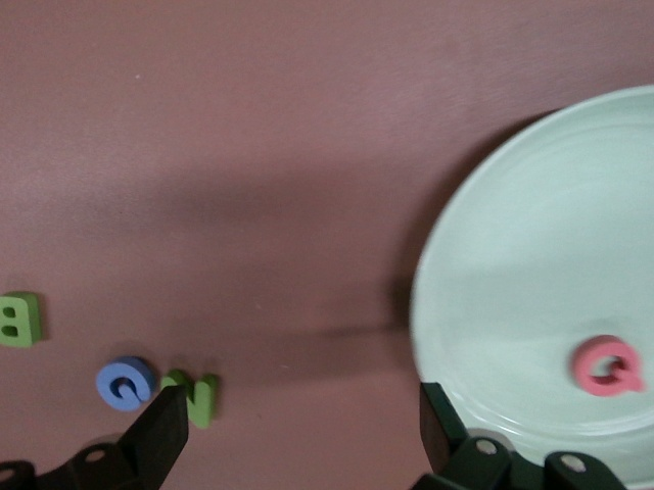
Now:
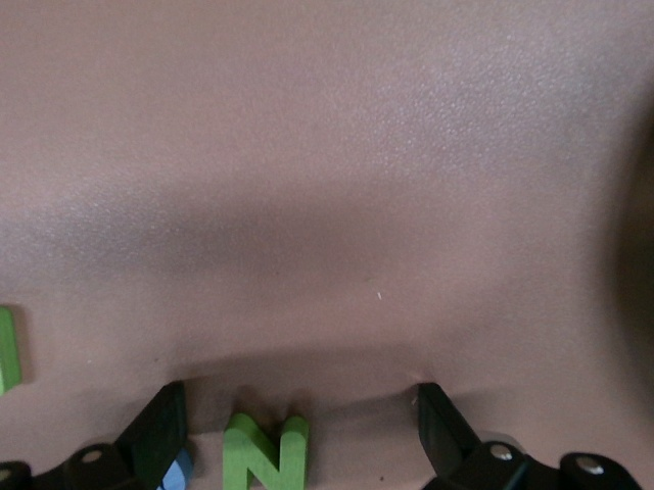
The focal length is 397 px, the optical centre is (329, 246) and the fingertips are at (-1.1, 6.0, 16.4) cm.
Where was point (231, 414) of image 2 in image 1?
[169, 369]
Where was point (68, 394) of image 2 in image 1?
[74, 346]
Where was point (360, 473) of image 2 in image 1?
[247, 411]
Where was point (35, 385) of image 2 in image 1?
[51, 341]
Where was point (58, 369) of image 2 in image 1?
[67, 330]
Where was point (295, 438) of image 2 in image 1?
[205, 386]
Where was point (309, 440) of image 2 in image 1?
[216, 388]
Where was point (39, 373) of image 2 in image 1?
[54, 333]
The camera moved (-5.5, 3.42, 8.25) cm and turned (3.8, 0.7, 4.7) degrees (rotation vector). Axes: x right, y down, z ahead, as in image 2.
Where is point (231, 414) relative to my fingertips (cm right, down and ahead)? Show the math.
In image 1: (169, 369)
Lens distortion: small
With the camera's turn undone = (169, 369) rotated by (-3.8, -0.7, -4.7) degrees = (171, 413)
Disparity in x = 171 - 231 = -60 px
Pixels from centre = 171 - 329 = -158 px
Depth = (focal length * move right - pixels from centre * move ahead) / disparity = (397 * (-5.5) - (-158) * 8.25) / (-60) = (-2183.5 - (-1303.5)) / (-60) = -880 / (-60) = 14.7 cm
Right of the camera = (x - centre x) * depth / focal length = (231 - 329) * 14.7 / 397 = -3.6 cm
Down from the camera = (y - centre y) * depth / focal length = (414 - 246) * 14.7 / 397 = 6.2 cm
Offset = (right, down, depth) - fingertips = (-3.6, 6.2, 14.7) - (-1.1, 6.0, 16.4) = (-2.5, 0.2, -1.7) cm
If I closed now, would that point be between the fingertips? maybe
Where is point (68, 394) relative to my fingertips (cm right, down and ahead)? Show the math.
In image 1: (74, 346)
Lens distortion: small
With the camera's turn undone = (74, 346) rotated by (-3.8, -0.7, -4.7) degrees = (72, 397)
Disparity in x = 72 - 68 = 4 px, too small to triangulate
Depth ~ 14.5 cm
Right of the camera = (x - centre x) * depth / focal length = (68 - 329) * 14.5 / 397 = -9.5 cm
Down from the camera = (y - centre y) * depth / focal length = (394 - 246) * 14.5 / 397 = 5.4 cm
Offset = (right, down, depth) - fingertips = (-9.5, 5.4, 14.5) - (-1.1, 6.0, 16.4) = (-8.4, -0.6, -1.9) cm
If I closed now, would that point be between the fingertips? no
